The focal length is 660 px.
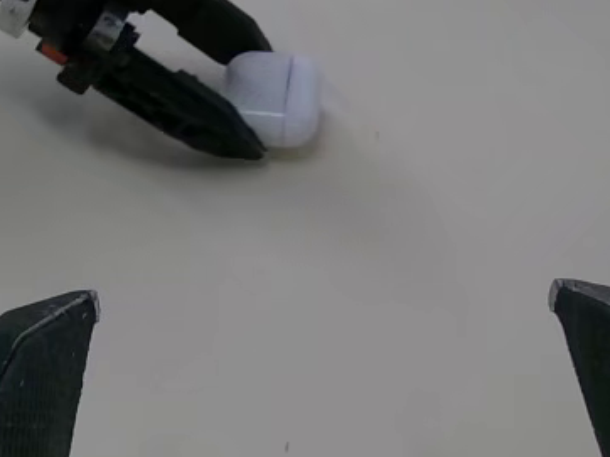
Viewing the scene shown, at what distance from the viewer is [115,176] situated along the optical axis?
283 mm

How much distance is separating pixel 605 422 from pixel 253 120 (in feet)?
0.713

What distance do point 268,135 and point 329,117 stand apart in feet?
0.169

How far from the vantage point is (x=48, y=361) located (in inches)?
3.12

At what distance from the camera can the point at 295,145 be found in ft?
0.956

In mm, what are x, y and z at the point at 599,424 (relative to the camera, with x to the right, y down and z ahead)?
(40, 27, 91)

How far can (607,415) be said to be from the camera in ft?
0.292

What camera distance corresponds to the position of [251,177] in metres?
0.291

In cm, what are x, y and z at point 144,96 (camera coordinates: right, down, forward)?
(-6.5, -5.3, 26.5)

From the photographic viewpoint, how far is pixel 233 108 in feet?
0.908

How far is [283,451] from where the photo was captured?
20.3cm

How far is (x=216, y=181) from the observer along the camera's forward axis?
28.8 centimetres

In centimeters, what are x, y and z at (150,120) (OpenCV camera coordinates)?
(-6.5, -4.5, 27.5)

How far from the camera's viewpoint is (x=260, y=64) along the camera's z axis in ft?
1.000
